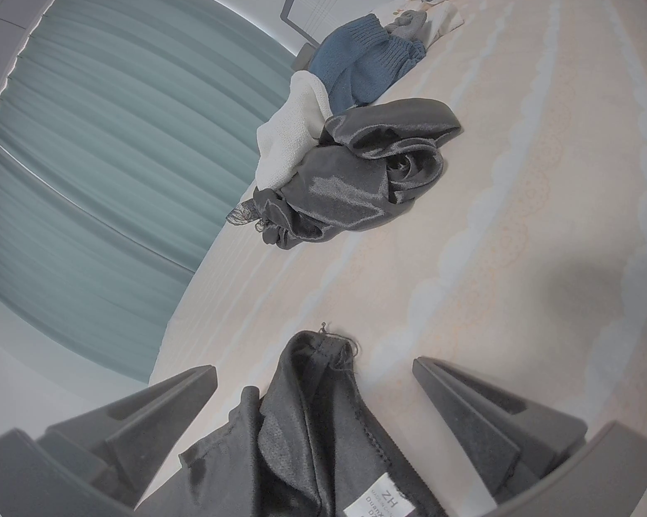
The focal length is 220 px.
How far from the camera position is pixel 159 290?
4.749ft

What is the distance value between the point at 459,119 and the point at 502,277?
13.3cm

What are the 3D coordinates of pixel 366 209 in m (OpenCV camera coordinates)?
(0.029, -0.032, 0.142)

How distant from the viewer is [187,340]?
47.1cm

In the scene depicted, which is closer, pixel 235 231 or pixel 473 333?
pixel 473 333

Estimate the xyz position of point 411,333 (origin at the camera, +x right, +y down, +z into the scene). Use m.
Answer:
(0.042, 0.035, 0.095)

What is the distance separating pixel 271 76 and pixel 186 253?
1401 mm

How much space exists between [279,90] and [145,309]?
2.004m

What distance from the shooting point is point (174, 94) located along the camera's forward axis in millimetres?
967

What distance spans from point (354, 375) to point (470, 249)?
0.085 m

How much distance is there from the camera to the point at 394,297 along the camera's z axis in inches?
4.42

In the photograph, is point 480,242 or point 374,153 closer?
point 480,242

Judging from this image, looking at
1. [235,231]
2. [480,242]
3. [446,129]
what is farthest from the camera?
[235,231]

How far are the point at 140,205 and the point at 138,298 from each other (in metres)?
0.782

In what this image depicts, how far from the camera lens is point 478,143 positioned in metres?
0.111

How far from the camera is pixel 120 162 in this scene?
3.261 feet

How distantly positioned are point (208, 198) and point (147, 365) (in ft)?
6.106

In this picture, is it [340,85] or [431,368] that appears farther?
[340,85]

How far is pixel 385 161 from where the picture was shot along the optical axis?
136 mm

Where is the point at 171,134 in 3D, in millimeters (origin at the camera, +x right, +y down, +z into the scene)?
(-964, -808, 1070)

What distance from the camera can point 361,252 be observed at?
0.150 m

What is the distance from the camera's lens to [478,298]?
0.079m

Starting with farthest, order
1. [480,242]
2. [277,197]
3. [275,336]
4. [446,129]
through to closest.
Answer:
1. [277,197]
2. [275,336]
3. [446,129]
4. [480,242]
